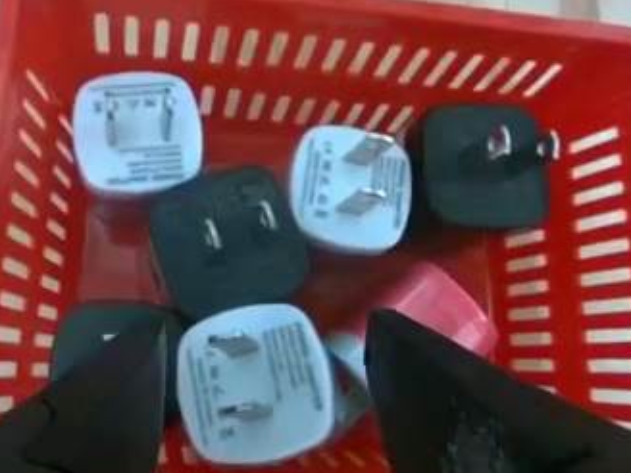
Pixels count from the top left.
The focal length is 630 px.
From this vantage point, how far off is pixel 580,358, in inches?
Looks like 6.7 inches.

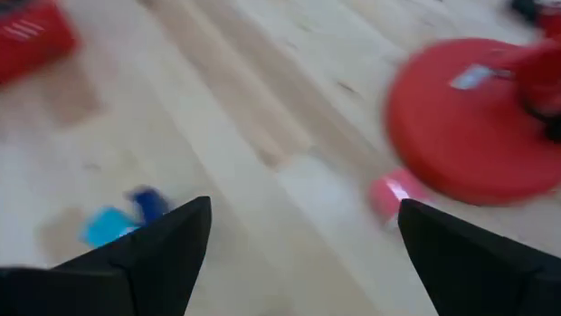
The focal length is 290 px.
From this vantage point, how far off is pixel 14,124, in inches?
Looks like 11.0 inches.

